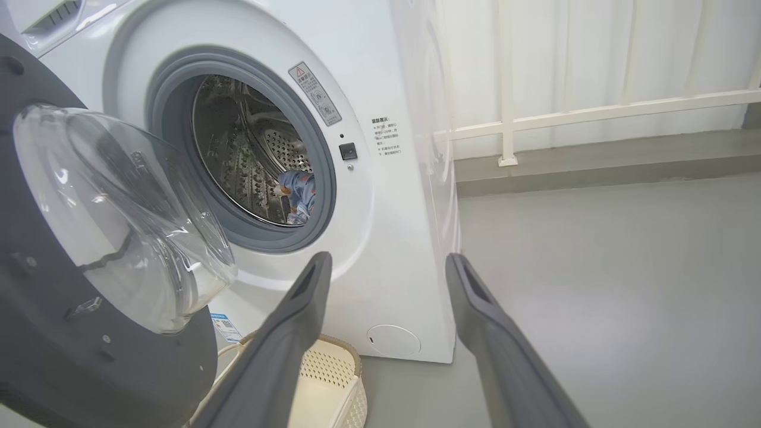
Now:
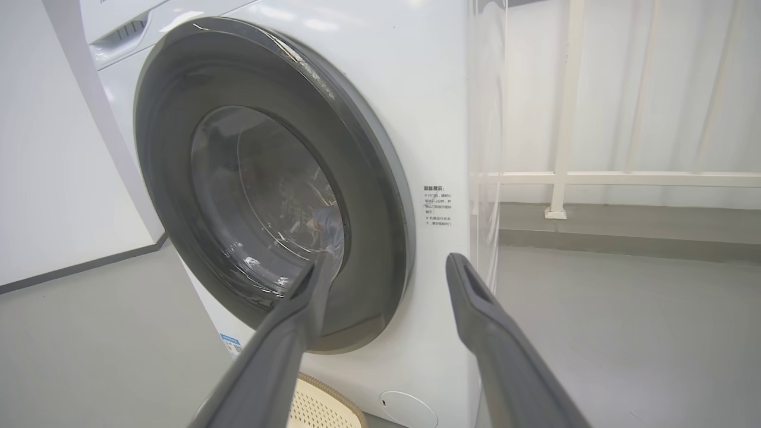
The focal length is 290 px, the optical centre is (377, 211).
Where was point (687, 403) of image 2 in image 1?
[633, 297]
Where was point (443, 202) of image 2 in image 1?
[391, 131]
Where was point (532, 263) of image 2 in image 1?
[493, 208]
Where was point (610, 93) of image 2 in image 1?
[542, 40]
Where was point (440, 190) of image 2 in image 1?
[386, 121]
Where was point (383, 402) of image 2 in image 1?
[370, 339]
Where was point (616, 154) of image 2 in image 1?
[554, 98]
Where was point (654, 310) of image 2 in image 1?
[600, 229]
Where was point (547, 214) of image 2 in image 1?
[500, 162]
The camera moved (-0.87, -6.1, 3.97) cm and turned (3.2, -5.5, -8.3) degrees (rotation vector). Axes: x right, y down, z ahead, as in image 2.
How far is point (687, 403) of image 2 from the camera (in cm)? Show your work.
Match in image 1: (633, 297)
Lens distortion: too large to triangulate
Depth ≈ 49.8 cm
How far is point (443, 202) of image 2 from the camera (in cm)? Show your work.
Match in image 1: (391, 131)
Lens distortion: small
With the camera's turn undone = (391, 131) rotated by (-3.2, 5.5, 8.3) degrees = (429, 152)
Parallax in y = 152 - 202 = -50 px
Pixels from centre = 152 - 211 = -59 px
Depth = (focal length * move down - pixels from centre * move ahead) / parallax = (290 * (-6.1) - (-59) * 3.97) / (-50) = (-1769 - (-234.23)) / (-50) = -1534.77 / (-50) = 30.7 cm
